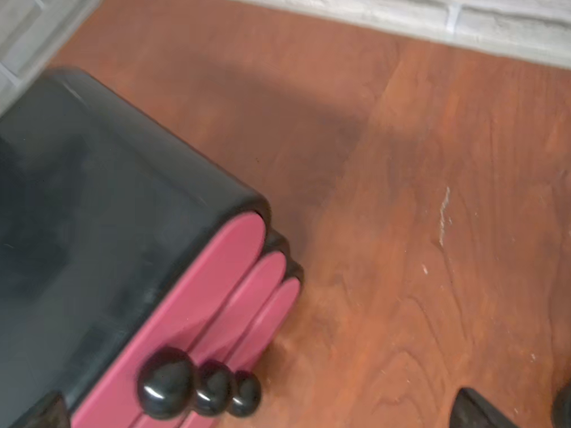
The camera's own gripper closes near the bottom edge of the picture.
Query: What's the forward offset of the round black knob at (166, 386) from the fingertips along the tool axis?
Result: Roughly 2.2in
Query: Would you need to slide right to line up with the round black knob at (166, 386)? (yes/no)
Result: No
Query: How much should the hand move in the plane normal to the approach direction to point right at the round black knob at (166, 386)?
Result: Left by 1.7in; down by 2.4in
